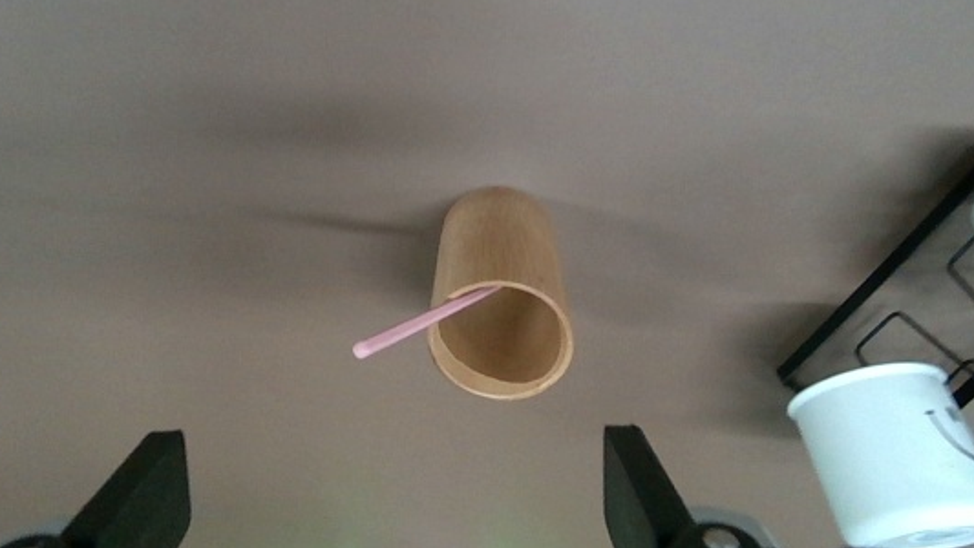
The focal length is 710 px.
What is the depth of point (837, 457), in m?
0.418
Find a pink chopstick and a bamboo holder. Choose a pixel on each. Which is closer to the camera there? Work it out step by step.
Pink chopstick: at (437, 313), depth ≈ 36.8 cm
Bamboo holder: at (507, 347), depth ≈ 44.2 cm
Depths: 36.8 < 44.2
Closer to the camera: pink chopstick
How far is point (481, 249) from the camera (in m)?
0.411
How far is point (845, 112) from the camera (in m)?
0.457
